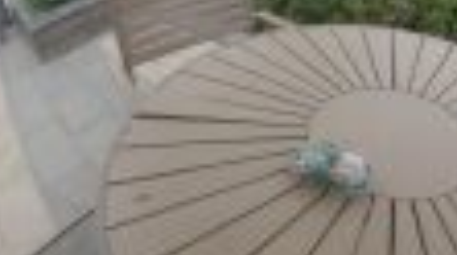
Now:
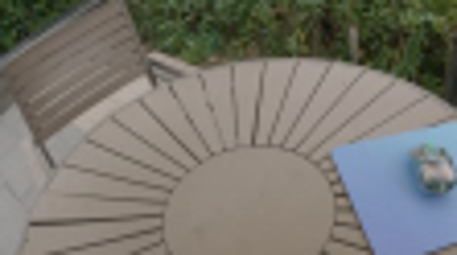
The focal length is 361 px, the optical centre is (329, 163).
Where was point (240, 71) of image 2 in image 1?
[371, 33]
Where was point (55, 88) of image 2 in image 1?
[157, 18]
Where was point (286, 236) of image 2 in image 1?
[434, 164]
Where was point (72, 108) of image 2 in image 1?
[169, 43]
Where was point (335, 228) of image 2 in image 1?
out of view
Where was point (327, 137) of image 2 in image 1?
out of view
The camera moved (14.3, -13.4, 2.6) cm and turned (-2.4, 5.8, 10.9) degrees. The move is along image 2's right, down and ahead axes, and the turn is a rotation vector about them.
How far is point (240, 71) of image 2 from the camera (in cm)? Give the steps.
In image 1: (371, 33)
Lens distortion: too large to triangulate
Estimated depth: about 73.6 cm
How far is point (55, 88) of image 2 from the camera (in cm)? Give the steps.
In image 1: (157, 18)
Lens distortion: too large to triangulate
Estimated depth: about 84.3 cm
